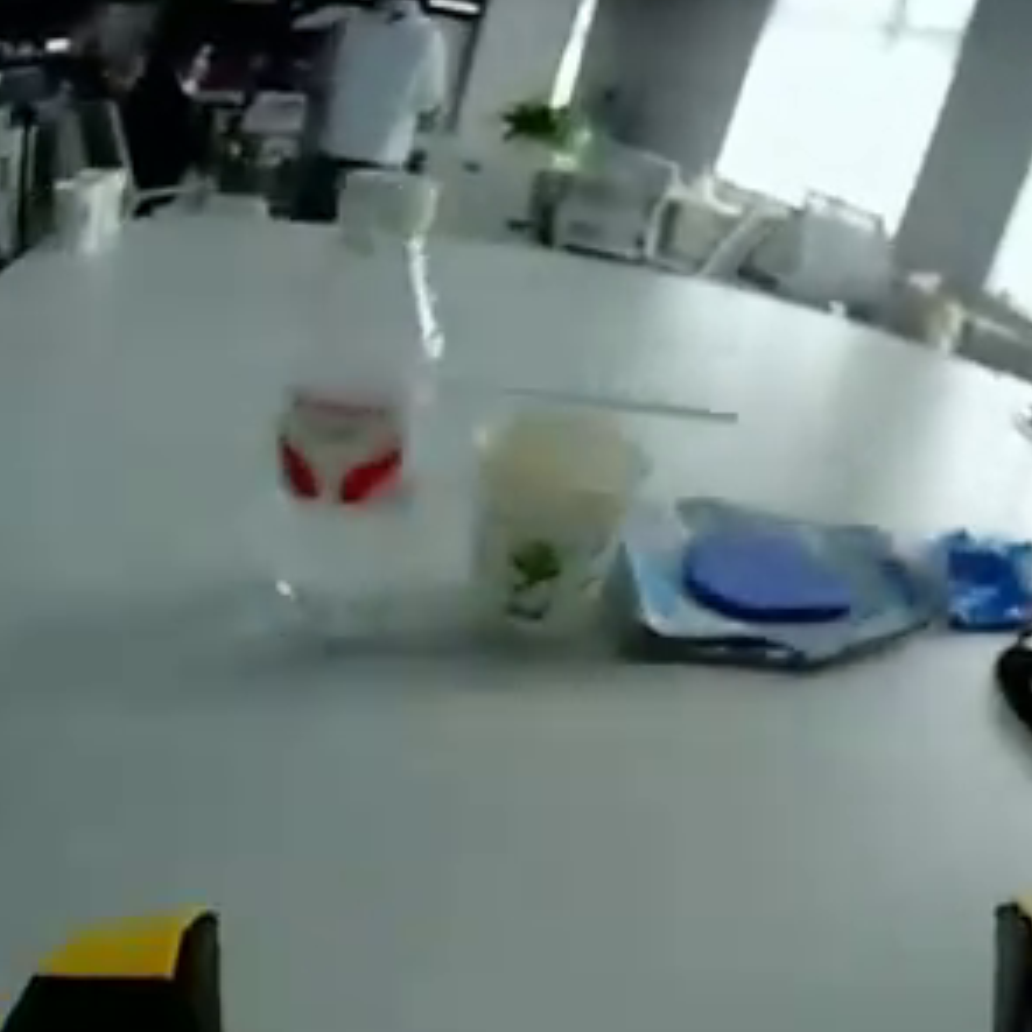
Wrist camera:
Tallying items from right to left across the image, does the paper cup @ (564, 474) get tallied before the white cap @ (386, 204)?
yes
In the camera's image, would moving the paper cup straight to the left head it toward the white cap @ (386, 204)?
yes
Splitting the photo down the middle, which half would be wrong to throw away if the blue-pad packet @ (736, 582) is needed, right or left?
right
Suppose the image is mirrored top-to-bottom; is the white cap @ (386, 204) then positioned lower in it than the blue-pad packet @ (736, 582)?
yes
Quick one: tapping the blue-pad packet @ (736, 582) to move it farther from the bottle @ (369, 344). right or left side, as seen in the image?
left
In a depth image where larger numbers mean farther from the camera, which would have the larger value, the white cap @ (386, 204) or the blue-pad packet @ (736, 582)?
the blue-pad packet
